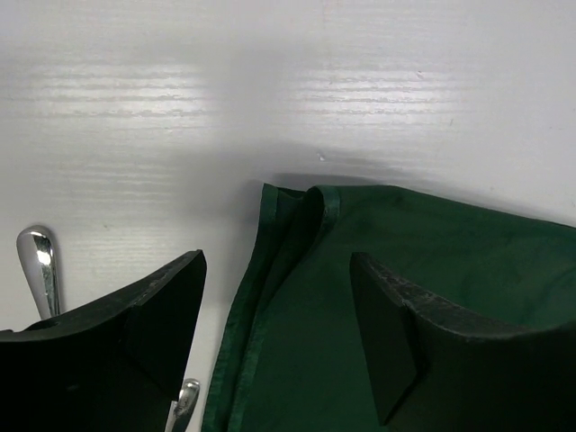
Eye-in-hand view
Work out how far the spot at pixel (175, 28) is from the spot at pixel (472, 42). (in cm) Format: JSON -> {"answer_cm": 15.1}
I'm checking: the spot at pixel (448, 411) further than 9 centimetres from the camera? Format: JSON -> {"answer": false}
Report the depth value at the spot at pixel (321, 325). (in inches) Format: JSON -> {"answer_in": 8.9}
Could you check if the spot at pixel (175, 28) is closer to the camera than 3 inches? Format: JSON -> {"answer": false}
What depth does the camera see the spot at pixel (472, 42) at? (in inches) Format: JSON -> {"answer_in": 7.2}
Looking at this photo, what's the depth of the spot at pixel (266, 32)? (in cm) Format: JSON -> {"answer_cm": 16.8}
